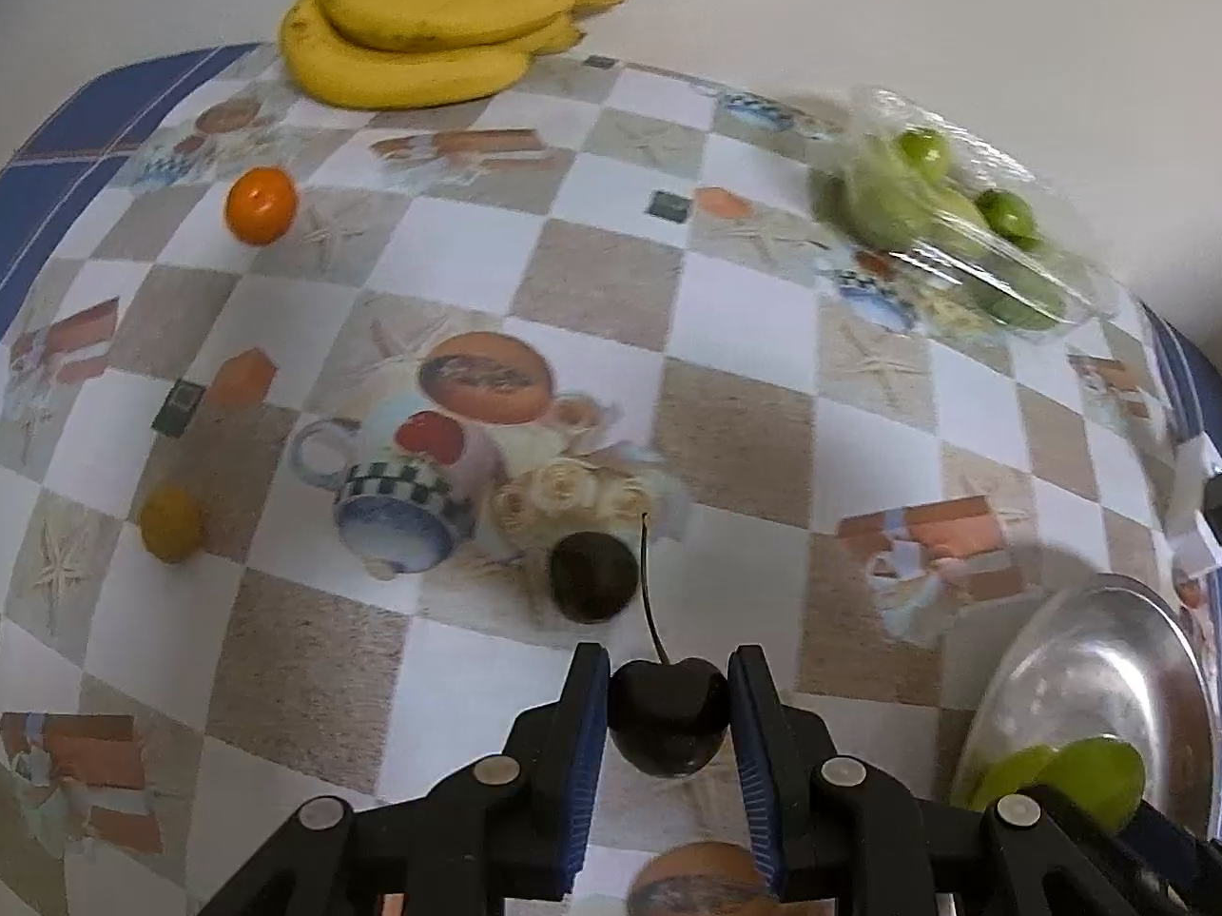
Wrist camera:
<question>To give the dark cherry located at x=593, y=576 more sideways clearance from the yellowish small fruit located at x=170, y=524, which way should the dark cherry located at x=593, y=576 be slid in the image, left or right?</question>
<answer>Right.</answer>
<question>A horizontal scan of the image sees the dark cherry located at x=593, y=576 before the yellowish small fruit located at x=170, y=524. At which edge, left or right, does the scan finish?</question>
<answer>Left.</answer>
